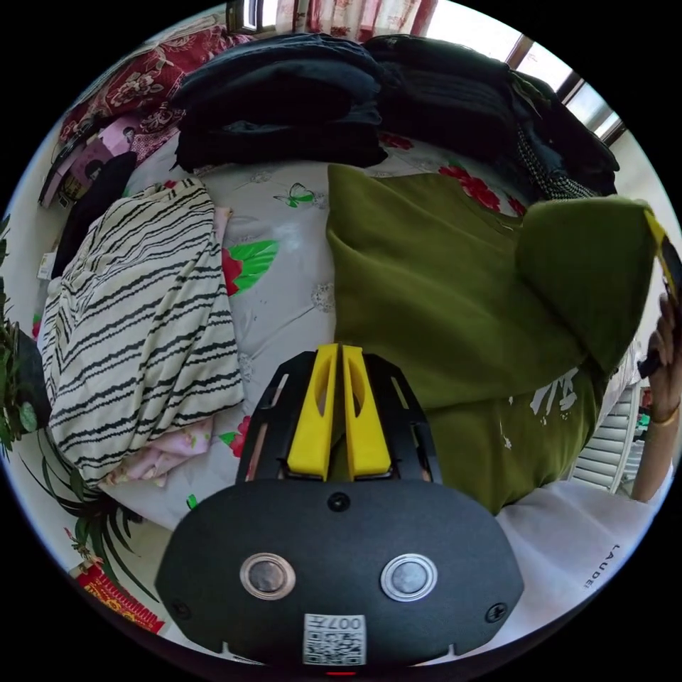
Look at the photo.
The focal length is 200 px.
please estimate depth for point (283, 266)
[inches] 8.3
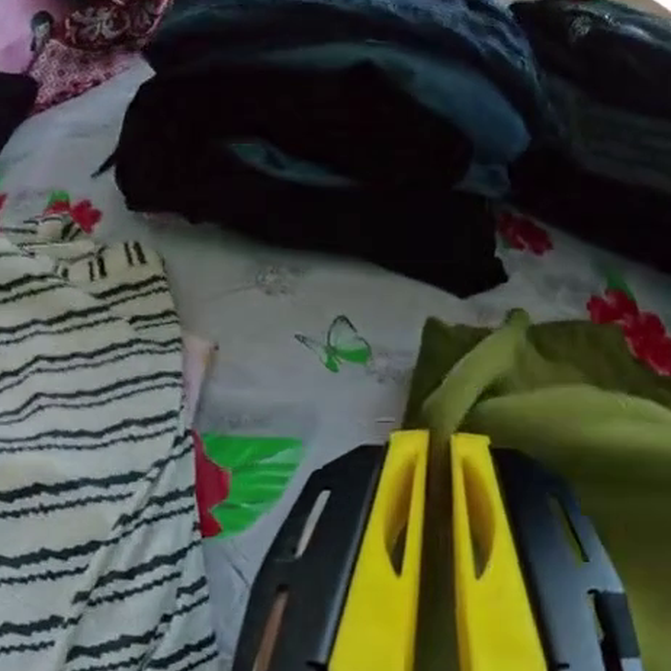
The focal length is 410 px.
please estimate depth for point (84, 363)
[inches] 9.2
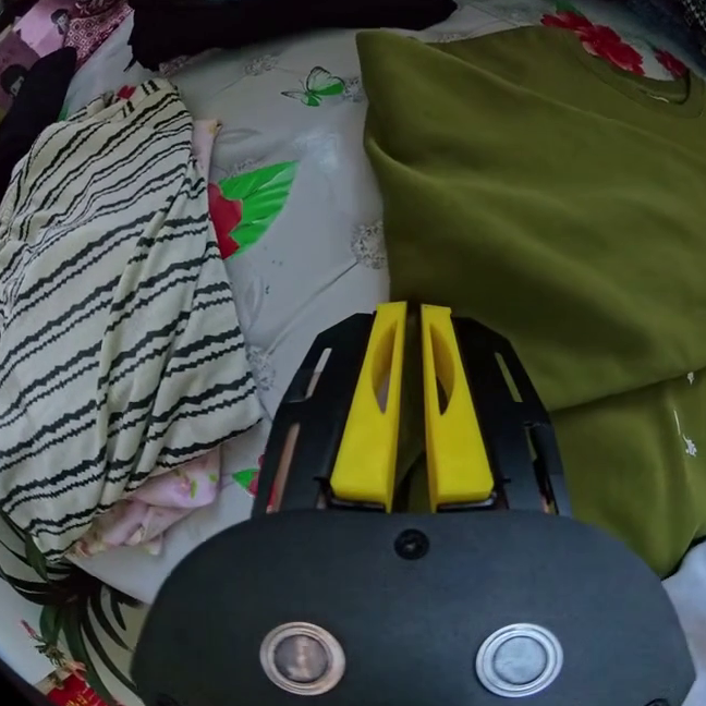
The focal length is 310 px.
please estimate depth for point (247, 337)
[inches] 8.2
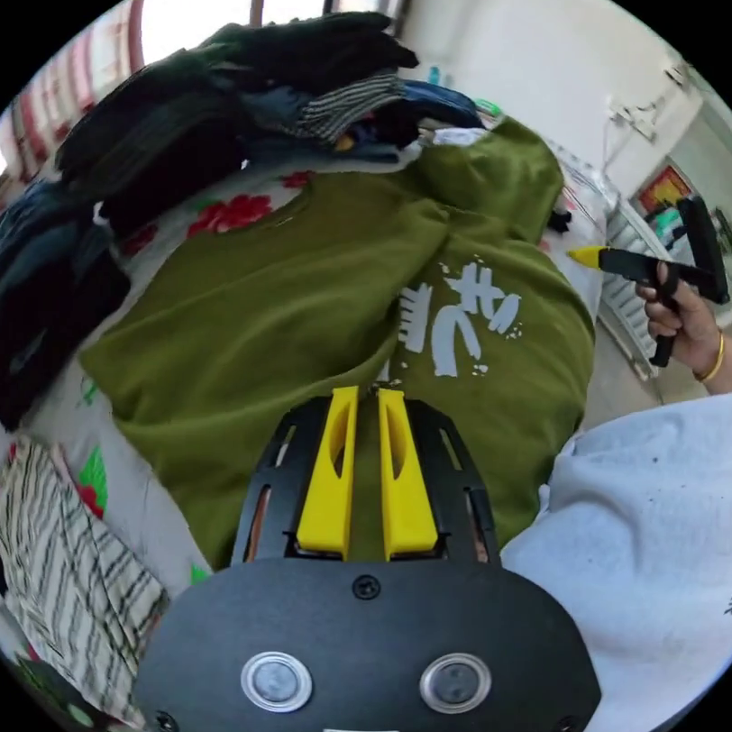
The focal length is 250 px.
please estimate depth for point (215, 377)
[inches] 8.8
